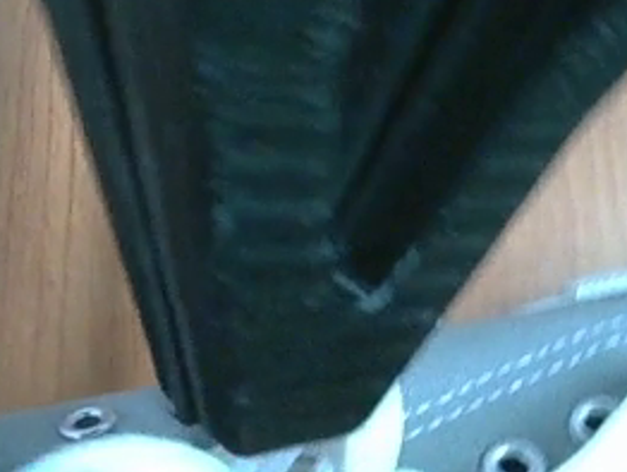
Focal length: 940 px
Query: Report the depth value at the surface at (475,300).
A. 23.0 in
B. 16.0 in
C. 7.7 in
D. 11.1 in
Result: C
Query: Which is at less depth: the surface at (403,353) or the surface at (32,58)?
A. the surface at (32,58)
B. the surface at (403,353)
Result: B
Query: The surface at (410,89) is how far from the surface at (534,437)?
A. 14.5 in
B. 29.6 in
C. 3.4 in
D. 7.0 in
Result: C
Query: Is the surface at (285,398) or the surface at (53,341) the nearer one?
A. the surface at (285,398)
B. the surface at (53,341)
Result: A
